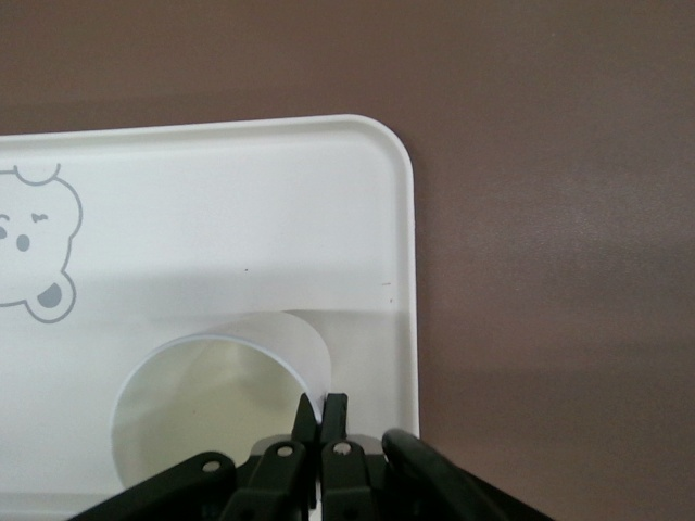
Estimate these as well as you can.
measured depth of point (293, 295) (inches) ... 8.8
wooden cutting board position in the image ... no wooden cutting board visible
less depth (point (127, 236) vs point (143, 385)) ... point (143, 385)
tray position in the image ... (216, 216)
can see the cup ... true
